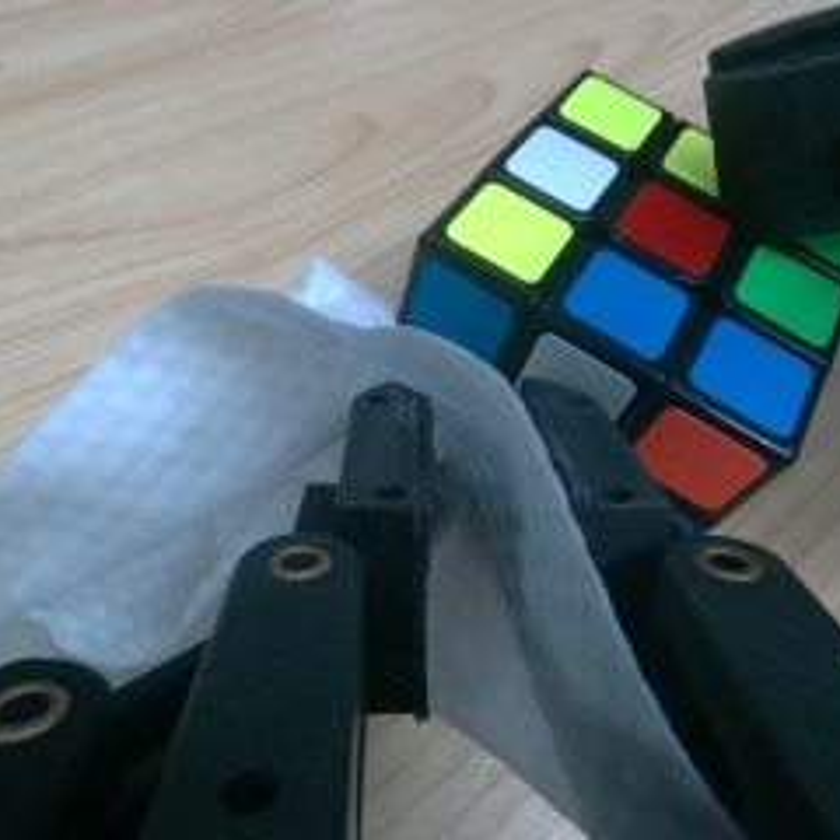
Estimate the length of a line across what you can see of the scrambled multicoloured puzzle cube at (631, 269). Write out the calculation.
True span ≈ 5.6 cm
Edges: (490, 169), (812, 398)
Apparent span = √((812 - 490)² + (398 - 169)²) = 395 px
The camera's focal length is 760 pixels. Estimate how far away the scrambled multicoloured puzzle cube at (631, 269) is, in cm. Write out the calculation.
Depth = focal length × true span / apparent span = 760 × 5.6 / 395 = 10.8 cm
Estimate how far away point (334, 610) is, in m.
0.06
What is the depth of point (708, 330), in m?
0.11
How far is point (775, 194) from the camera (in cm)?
10.5
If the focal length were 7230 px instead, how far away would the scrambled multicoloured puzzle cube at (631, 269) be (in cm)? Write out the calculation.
Depth = focal length × true span / apparent span = 7230 × 5.6 / 395 = 102.5 cm
